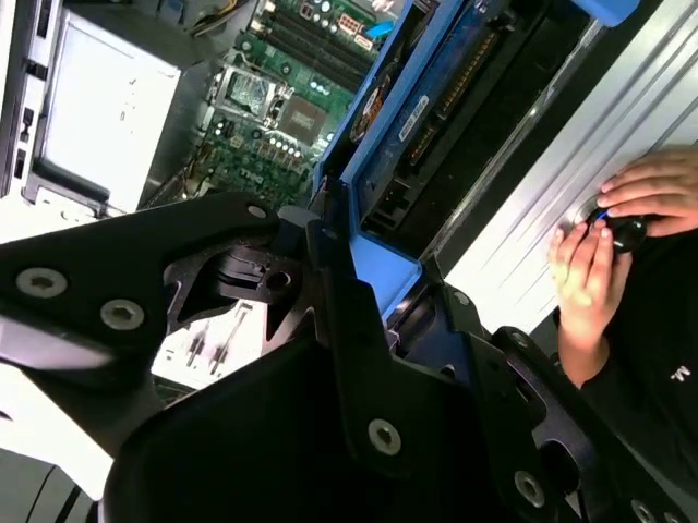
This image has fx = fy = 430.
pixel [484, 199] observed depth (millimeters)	340
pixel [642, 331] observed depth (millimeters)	634
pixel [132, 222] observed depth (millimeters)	83
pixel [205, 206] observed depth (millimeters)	99
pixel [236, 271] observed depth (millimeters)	108
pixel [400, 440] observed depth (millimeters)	66
